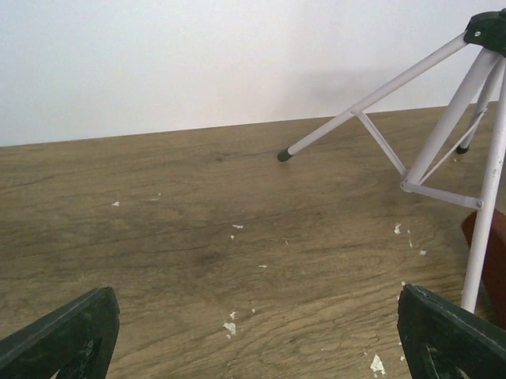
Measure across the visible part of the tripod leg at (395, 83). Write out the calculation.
Real span ≈ 29.6 cm
Edge pixels: (279, 160), (462, 40)
Apparent span = √((462 − 279)² + (160 − 40)²) = 219 px
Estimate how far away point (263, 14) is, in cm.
46.6
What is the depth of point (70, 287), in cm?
37.0
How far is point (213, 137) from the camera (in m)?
0.574
